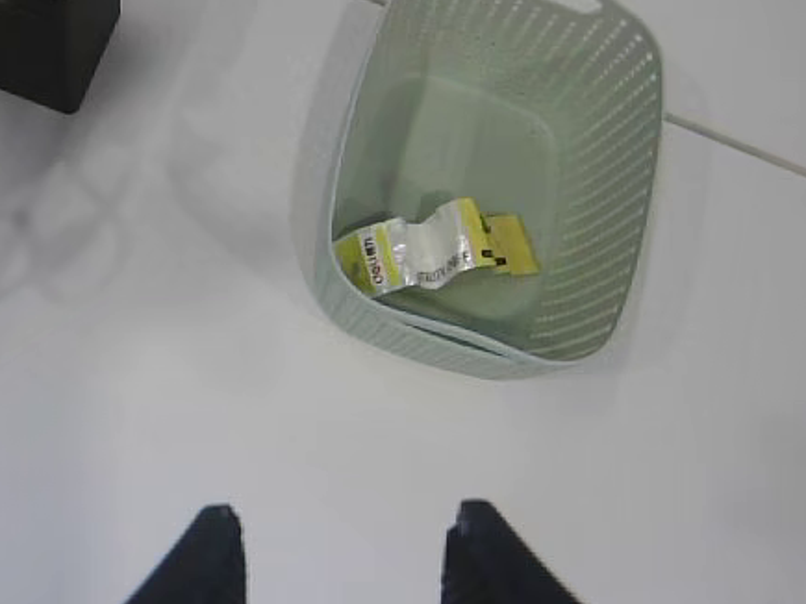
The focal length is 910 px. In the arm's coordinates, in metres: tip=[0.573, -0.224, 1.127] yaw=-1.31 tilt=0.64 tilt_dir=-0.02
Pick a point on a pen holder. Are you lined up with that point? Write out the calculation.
Pen holder: at (15, 39)
Where the gripper would land if lowered vertically: (190, 514)
Error right in the picture: about -0.089 m
Error up in the picture: about 0.225 m
Picture right, in the arm's axes = (cos(yaw), sin(yaw)) = (cos(-1.31), sin(-1.31)) = (0.258, -0.966)
Picture up, in the arm's axes = (-sin(yaw), cos(yaw)) = (0.966, 0.258)
Move = error right * picture right + error up * picture up = -0.089 * (0.258, -0.966) + 0.225 * (0.966, 0.258) = (0.194, 0.144) m
Goal = tip + move = (0.573, -0.224) + (0.194, 0.144) = (0.767, -0.080) m
Length of the move = sqrt(0.194^2 + 0.144^2) = 0.242 m
Lined up (within 0.02 m)? 0.242 >= 0.02, so no
